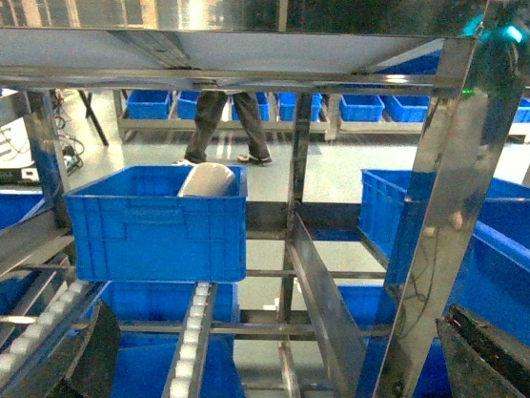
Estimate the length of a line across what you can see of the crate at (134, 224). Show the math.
Real size ≈ 30.1 cm
Endpoints: (72, 224), (245, 224)
Apparent size = 245 - 72 = 173 px
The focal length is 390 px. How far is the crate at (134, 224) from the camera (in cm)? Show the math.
Depth = focal length × real size / apparent size = 390 × 30.1 / 173 = 67.9 cm
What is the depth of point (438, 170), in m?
0.252
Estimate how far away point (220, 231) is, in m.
0.678
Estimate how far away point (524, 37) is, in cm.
21.1
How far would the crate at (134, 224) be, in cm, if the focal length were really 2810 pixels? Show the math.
Depth = focal length × real size / apparent size = 2810 × 30.1 / 173 = 488.9 cm
